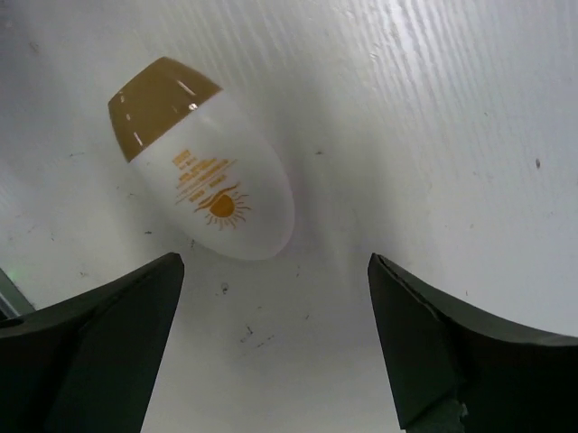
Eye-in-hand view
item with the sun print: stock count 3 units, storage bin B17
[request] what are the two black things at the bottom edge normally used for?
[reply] They're gripper fingers, used for grasping and holding objects.
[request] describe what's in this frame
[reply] A white, rounded item with a brown end and an orange sun logo lies on a pale, marked surface, with two black gripper fingers at the bottom of the frame.
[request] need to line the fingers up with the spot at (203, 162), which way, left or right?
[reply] left
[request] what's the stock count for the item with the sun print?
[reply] 3 units
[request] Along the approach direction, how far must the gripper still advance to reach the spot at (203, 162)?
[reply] roughly 32 mm
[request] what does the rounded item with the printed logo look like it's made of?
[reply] It looks like smooth, glossy plastic.
